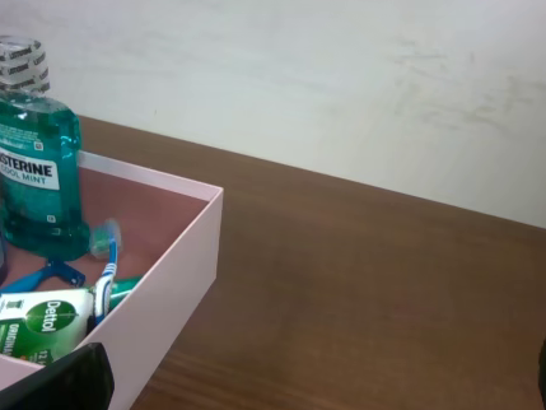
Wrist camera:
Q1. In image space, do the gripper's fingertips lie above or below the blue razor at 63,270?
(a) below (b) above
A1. (a) below

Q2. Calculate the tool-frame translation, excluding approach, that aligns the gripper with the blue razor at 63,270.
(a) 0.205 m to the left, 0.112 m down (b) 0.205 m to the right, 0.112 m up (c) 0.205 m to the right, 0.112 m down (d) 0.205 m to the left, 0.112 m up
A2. (a) 0.205 m to the left, 0.112 m down

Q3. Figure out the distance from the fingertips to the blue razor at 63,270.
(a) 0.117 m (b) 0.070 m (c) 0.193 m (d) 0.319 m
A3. (d) 0.319 m

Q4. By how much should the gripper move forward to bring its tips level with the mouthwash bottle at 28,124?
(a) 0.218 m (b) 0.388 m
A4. (a) 0.218 m

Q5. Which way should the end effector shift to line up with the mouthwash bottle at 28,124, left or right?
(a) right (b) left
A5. (b) left

